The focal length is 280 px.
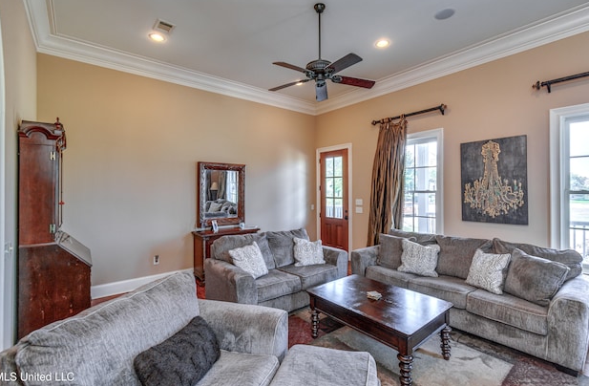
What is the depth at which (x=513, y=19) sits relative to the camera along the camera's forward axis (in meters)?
3.07

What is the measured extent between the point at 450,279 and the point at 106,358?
10.4 ft

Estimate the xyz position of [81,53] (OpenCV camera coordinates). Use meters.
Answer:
(-2.72, -1.78, 3.68)

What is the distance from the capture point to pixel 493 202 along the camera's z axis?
11.9 feet

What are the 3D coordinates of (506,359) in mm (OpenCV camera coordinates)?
(1759, 1380, 2320)

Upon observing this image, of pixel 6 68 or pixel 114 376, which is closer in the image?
pixel 114 376

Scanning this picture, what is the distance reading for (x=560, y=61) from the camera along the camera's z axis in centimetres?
312

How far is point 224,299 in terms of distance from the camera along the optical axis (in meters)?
2.97

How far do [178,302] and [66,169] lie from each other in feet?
9.95

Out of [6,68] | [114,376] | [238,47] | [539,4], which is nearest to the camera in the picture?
[114,376]

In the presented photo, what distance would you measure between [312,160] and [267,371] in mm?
4996

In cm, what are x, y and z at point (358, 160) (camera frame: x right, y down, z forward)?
(121, -62, 535)

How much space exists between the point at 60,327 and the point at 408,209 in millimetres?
4460

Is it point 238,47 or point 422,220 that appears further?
point 422,220

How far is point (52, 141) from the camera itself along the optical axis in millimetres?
2651

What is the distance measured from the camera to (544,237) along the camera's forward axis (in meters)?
3.25

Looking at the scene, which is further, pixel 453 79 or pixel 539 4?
pixel 453 79

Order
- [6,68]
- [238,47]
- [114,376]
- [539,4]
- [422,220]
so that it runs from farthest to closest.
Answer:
[422,220] → [238,47] → [539,4] → [6,68] → [114,376]

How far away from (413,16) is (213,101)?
3.22 metres

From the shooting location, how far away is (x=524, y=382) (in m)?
2.05

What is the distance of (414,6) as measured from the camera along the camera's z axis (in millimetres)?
2877

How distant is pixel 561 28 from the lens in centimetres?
305

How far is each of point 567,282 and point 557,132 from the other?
67.0 inches
